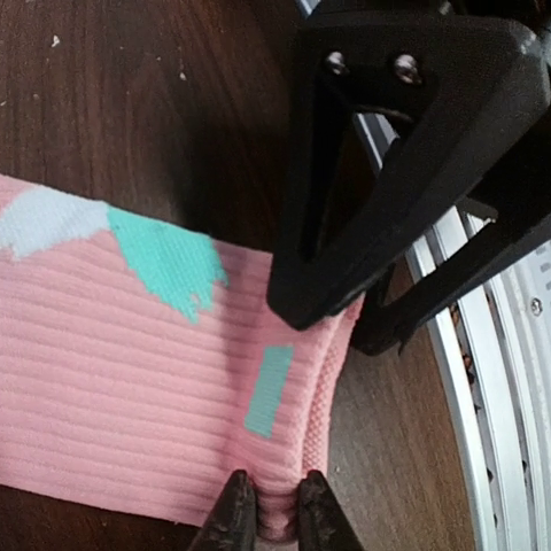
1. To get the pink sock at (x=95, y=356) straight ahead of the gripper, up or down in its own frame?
Up.
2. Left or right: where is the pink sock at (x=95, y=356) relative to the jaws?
Left.
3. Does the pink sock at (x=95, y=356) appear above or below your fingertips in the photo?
Above.
